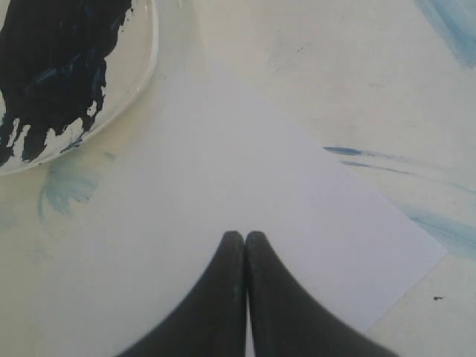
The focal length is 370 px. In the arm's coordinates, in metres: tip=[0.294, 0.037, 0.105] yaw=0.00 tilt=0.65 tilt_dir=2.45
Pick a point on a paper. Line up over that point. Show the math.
Paper: pixel (219, 163)
Where the gripper would land: (322, 230)
Error right in the image ≈ -0.068 m
Error up in the image ≈ 0.037 m
Image right, in the arm's axes = (cos(yaw), sin(yaw)) = (cos(0.00), sin(0.00)) = (1.000, 0.000)
Image up, in the arm's axes = (-sin(yaw), cos(yaw)) = (0.000, 1.000)
Move = error right × image right + error up × image up = -0.068 × (1.000, 0.000) + 0.037 × (0.000, 1.000) = (-0.068, 0.037) m
New position = tip + move = (0.294, 0.037) + (-0.068, 0.037) = (0.226, 0.074) m
Length of the move = √((-0.068)² + 0.037²) = 0.077 m
Lined up to begin with (within 0.02 m)? 0.077 ≥ 0.02, so no
